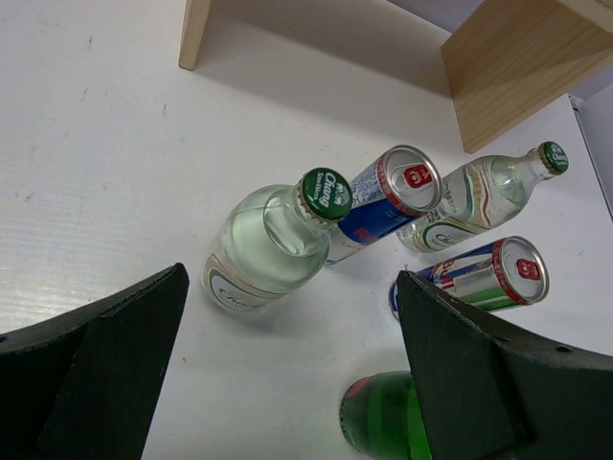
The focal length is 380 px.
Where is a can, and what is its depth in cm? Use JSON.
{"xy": [397, 189], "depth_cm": 24.9}
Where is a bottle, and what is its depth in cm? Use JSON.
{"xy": [486, 192], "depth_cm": 31.8}
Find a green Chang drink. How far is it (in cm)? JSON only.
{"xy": [381, 424], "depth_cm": 26.2}
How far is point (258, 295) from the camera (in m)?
0.23
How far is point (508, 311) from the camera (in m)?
0.44
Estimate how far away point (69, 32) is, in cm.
32.8
